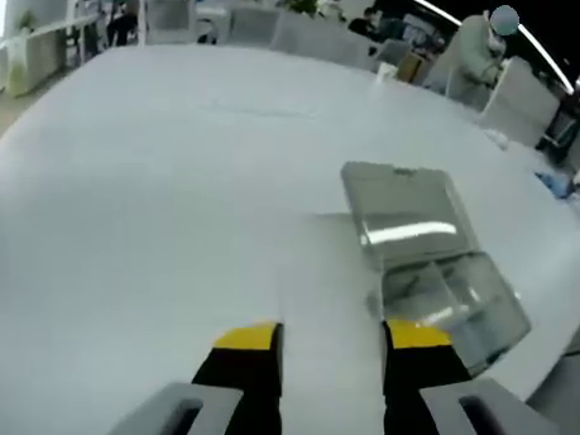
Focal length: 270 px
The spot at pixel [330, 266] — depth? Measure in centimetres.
26.9 centimetres
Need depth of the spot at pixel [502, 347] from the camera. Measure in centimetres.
16.8 centimetres
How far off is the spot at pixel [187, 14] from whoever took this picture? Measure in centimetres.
139.3 centimetres
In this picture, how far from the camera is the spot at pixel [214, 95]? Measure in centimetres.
51.4 centimetres
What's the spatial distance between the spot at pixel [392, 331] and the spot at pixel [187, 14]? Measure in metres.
2.104 metres
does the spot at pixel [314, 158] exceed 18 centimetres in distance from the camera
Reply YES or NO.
YES
